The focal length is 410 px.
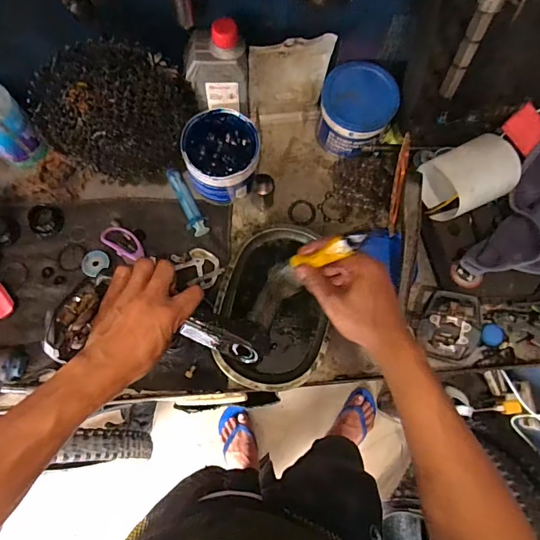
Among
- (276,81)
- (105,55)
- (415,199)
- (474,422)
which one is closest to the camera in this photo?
(105,55)

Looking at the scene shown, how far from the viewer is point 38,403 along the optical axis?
377 mm

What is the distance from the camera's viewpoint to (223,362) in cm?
52.3

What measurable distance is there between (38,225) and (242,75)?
1.141 ft

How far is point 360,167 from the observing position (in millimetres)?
625

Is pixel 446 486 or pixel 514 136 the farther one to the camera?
pixel 514 136

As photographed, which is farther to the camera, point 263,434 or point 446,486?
point 263,434

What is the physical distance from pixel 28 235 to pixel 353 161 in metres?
0.485

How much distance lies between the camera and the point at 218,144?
59.6 centimetres

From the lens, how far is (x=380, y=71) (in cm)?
56.8

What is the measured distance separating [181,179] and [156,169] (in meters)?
0.045

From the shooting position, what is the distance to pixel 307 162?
63.8 centimetres

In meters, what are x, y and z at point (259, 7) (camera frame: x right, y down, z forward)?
(-0.013, -0.309, 0.487)

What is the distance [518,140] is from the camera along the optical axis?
0.567 m

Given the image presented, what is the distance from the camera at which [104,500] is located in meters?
1.232

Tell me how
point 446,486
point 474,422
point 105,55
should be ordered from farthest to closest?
point 474,422 > point 105,55 > point 446,486

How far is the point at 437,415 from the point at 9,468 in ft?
1.238

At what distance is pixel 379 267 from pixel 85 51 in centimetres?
39.8

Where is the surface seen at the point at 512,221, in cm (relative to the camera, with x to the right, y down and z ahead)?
(31.4, -6.3, 53.4)

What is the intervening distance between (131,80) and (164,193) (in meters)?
0.177

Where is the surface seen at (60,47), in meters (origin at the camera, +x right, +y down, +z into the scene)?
(-0.227, -0.241, 0.447)

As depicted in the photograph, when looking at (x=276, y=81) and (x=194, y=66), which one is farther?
(x=276, y=81)

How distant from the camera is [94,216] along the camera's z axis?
2.002 feet
